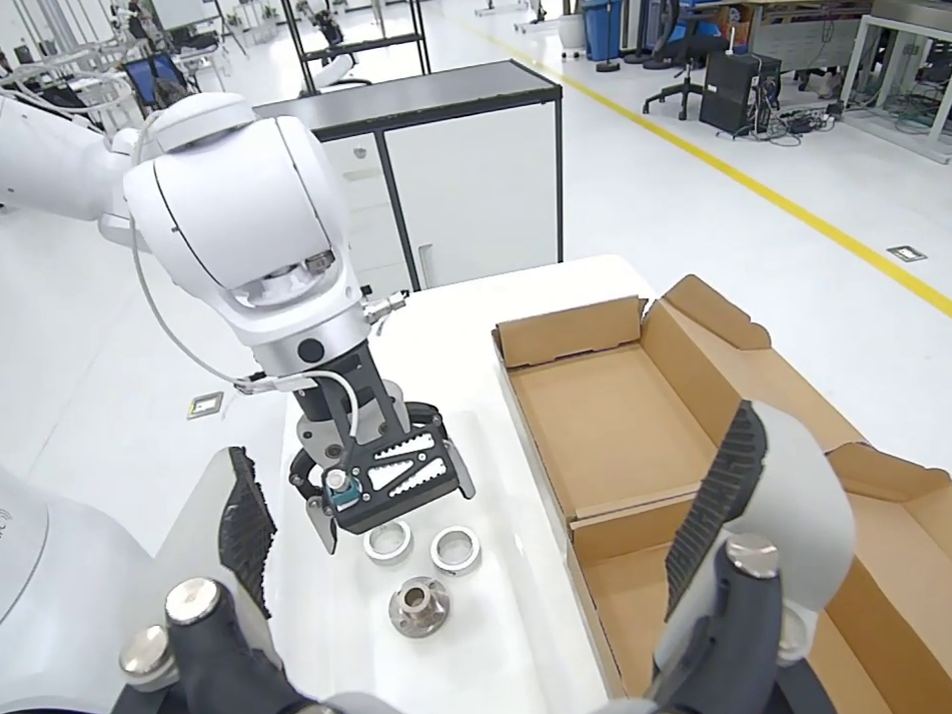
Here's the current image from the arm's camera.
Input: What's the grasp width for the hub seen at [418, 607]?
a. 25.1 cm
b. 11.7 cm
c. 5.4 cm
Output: c. 5.4 cm
